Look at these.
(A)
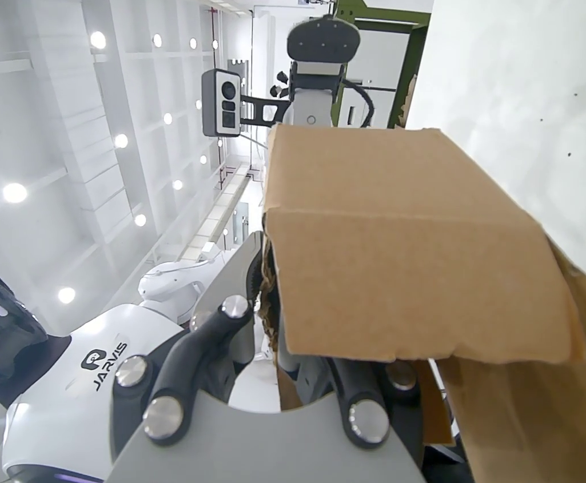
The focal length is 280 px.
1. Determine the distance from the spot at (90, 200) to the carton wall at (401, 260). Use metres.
roughly 4.92 m
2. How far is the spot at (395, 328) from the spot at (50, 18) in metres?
roughly 4.97 m
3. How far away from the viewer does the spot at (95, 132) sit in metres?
roughly 3.77 m
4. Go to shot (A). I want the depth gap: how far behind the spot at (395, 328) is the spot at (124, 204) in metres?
roughly 4.38 m
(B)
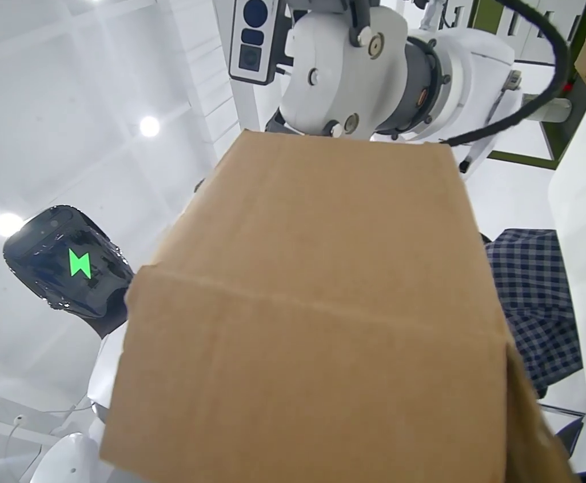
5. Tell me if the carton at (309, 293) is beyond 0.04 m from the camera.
yes
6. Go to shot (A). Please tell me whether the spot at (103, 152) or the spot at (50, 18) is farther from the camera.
the spot at (103, 152)
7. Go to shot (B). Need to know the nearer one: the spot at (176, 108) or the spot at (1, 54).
the spot at (1, 54)
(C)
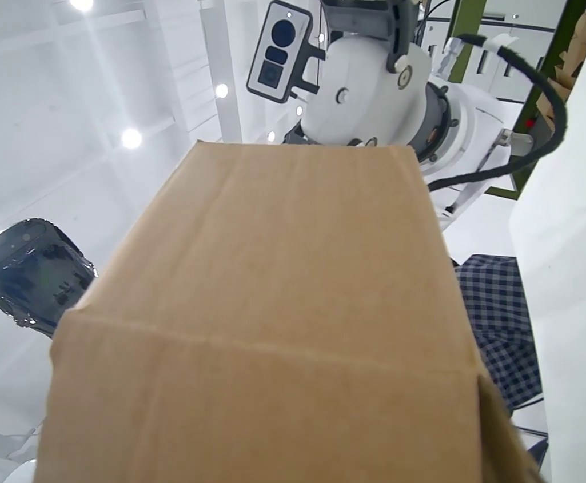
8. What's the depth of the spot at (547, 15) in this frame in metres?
roughly 0.76 m
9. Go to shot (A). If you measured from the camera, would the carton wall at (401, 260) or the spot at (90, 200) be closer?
the carton wall at (401, 260)
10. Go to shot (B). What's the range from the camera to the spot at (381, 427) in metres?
roughly 0.04 m
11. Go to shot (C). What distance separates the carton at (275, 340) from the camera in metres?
roughly 0.06 m
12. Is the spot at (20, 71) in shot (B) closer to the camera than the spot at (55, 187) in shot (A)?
yes
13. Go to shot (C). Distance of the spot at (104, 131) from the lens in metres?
roughly 3.36 m
